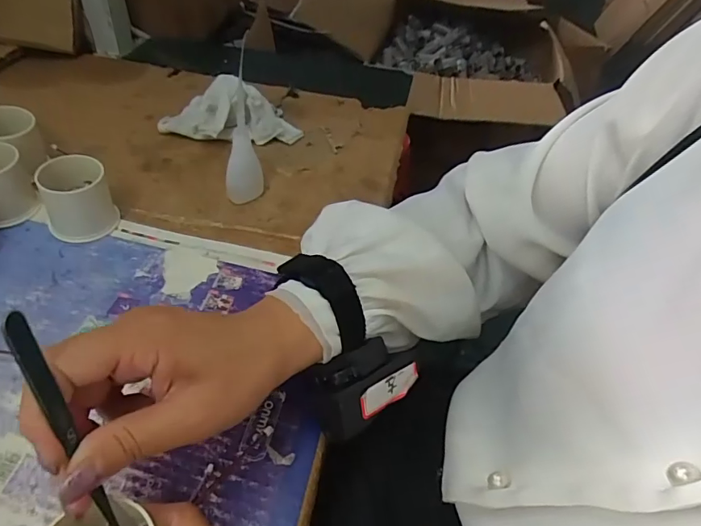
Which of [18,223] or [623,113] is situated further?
[18,223]

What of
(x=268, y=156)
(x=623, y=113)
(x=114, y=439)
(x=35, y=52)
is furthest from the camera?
(x=35, y=52)

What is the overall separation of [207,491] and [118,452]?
0.084 m

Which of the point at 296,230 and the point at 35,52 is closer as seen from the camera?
the point at 296,230

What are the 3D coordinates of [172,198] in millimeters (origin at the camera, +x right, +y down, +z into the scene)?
(-166, -60, 416)

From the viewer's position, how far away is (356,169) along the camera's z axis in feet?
1.603

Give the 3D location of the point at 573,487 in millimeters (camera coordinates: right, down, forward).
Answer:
(88, 91, 201)

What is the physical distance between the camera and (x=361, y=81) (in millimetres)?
677

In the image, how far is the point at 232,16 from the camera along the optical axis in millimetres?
1107

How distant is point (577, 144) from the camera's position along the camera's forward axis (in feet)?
0.941

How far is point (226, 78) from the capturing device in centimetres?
47.6

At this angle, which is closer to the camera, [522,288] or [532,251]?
[532,251]

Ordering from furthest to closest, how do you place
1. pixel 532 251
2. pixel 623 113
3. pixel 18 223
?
pixel 18 223 → pixel 532 251 → pixel 623 113

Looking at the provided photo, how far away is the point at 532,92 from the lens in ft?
4.230

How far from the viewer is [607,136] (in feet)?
0.870

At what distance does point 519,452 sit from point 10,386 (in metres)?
0.292

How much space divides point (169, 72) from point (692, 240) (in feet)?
1.942

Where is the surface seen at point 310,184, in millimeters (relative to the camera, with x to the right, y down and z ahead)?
(-43, -77, 463)

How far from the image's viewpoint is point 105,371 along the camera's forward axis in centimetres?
17.9

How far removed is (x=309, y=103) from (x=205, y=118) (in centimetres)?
14.9

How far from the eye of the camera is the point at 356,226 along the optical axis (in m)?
0.311

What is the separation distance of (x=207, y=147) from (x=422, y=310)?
0.307m
